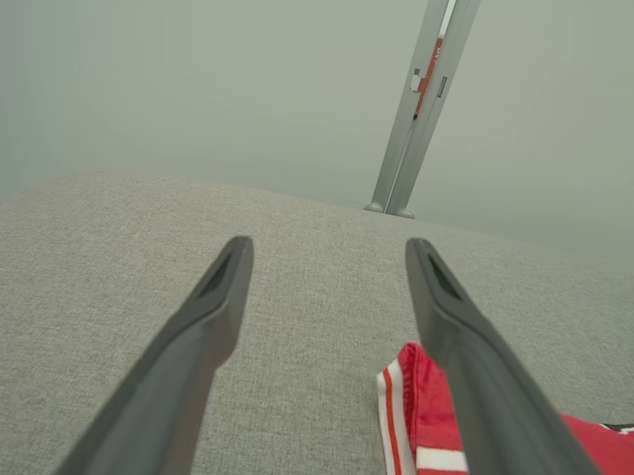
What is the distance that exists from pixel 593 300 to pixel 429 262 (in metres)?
0.37

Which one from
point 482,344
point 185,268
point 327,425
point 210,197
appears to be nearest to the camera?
point 482,344

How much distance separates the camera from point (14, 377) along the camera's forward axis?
8.14 inches

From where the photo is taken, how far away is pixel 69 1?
0.62 meters

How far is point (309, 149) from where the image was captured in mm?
730

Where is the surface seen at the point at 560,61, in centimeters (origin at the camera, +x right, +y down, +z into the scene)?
(41.1, -29.9, 62.3)

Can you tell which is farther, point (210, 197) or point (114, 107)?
point (114, 107)

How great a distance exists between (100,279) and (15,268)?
0.220 ft

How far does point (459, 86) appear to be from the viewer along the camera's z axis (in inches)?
25.75

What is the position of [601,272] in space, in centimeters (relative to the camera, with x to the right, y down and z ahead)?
(33.2, 4.0, 43.7)

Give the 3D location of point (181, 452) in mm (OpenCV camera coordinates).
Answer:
(-23, 37, 65)

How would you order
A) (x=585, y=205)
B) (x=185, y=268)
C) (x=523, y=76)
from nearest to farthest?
1. (x=185, y=268)
2. (x=523, y=76)
3. (x=585, y=205)

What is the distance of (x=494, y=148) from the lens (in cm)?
70.7

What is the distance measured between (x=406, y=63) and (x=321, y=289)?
0.50 metres

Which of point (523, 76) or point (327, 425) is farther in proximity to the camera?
point (523, 76)

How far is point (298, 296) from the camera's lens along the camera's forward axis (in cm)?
29.4

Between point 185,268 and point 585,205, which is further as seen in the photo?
point 585,205

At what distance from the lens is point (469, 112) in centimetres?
67.7

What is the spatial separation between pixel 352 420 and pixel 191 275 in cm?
15.9

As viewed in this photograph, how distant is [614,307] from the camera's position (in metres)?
0.36

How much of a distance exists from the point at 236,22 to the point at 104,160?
1.275 feet

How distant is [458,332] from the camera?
0.08 metres

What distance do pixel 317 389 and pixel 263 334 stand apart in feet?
0.17
